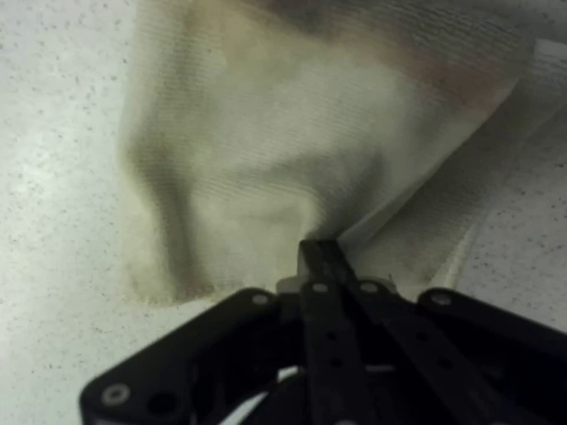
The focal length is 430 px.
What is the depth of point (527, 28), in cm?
15.8
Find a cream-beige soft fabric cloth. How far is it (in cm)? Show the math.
Position in the image: (331, 117)
Opposite edges: (117, 151), (514, 151)
Apparent span = 514 - 117 = 397 px
Physical span ≈ 15.2 cm
Depth = focal length * physical span / apparent span = 430 * 15.2 / 397 = 16.5 cm
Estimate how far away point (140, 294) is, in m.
0.181
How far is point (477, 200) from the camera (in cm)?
17.6
